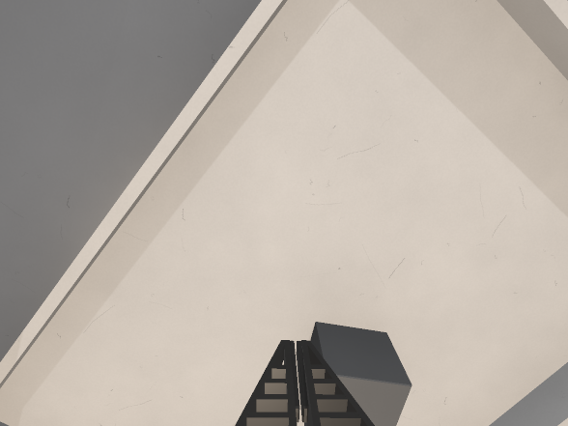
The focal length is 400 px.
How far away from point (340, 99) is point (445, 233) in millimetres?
77

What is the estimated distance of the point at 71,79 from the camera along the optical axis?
0.503 ft

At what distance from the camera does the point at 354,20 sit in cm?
14.9

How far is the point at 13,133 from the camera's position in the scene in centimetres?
15.9

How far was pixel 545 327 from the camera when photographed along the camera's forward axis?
19.9cm

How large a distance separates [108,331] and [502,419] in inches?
8.31

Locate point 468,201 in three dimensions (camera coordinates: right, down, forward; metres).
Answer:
(0.081, -0.005, 0.175)

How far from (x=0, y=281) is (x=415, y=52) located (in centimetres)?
20.4

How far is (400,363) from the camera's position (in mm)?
173

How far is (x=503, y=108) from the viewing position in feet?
0.533

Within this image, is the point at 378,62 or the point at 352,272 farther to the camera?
the point at 352,272

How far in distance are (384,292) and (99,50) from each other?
6.22 inches

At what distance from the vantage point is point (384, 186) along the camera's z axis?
6.72 inches

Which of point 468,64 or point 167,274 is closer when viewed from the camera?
point 468,64

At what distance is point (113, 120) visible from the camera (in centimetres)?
15.9

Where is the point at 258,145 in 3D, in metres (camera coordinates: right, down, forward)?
(-0.010, -0.028, 0.162)
